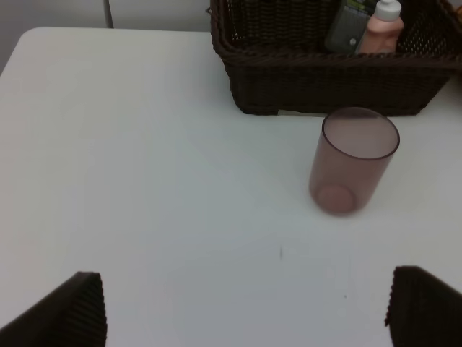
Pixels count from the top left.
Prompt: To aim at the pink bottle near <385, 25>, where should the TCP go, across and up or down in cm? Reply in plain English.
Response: Adjust 16.7 cm to the right and 3.7 cm up.

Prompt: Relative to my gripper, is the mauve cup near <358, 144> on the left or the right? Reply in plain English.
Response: I'd say right.

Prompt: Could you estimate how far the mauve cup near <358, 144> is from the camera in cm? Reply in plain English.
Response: Its depth is about 42.4 cm.

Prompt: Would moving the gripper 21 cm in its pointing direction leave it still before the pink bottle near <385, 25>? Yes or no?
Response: Yes

